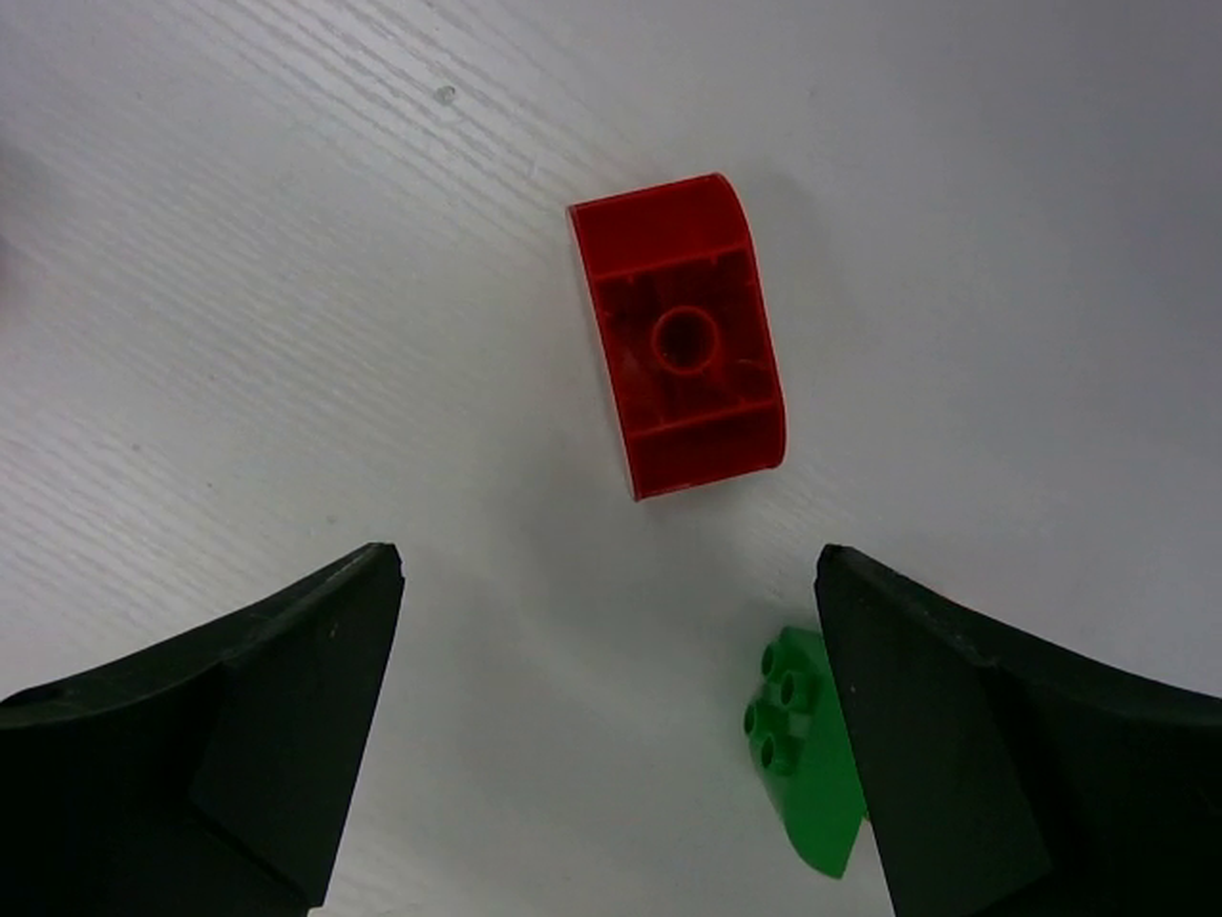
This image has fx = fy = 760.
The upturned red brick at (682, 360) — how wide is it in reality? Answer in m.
0.031 metres

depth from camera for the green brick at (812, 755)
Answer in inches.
6.5 inches

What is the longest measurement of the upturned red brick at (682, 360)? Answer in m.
0.061 metres

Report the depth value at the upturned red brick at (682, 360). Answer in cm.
14.4 centimetres

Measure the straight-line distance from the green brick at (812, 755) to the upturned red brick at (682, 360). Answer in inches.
3.7 inches

